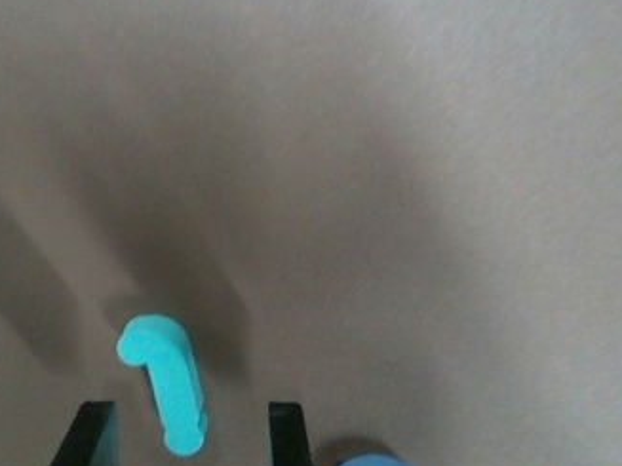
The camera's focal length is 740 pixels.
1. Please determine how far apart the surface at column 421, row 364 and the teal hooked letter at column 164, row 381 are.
Roughly 5.9 centimetres
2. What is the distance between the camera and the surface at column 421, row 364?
Roughly 17.6 centimetres
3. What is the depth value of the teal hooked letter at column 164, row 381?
Roughly 16.7 centimetres
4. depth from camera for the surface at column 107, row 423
Roughly 15.3 centimetres
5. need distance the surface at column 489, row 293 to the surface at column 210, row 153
Roughly 7.0 centimetres
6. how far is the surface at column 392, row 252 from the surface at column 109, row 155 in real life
Roughly 6.6 centimetres
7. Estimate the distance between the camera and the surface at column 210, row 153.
Roughly 15.9 centimetres
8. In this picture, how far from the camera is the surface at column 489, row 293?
Roughly 17.1 centimetres
